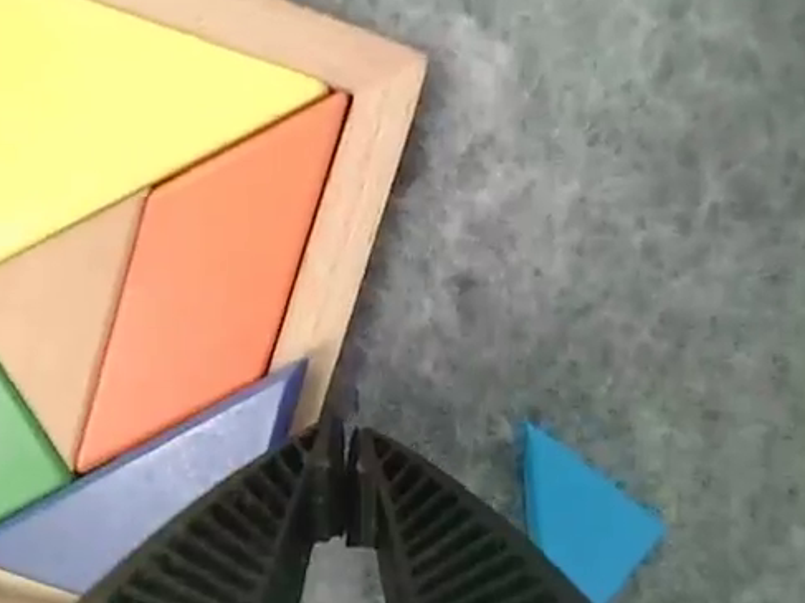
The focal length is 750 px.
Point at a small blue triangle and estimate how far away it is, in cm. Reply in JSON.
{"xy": [582, 512], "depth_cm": 13.6}
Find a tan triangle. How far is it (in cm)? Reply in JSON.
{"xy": [47, 321], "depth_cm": 12.1}
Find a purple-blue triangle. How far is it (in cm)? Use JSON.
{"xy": [138, 488], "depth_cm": 12.5}
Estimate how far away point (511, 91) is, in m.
0.13
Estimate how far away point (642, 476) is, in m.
0.14
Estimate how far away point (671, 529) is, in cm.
14.6
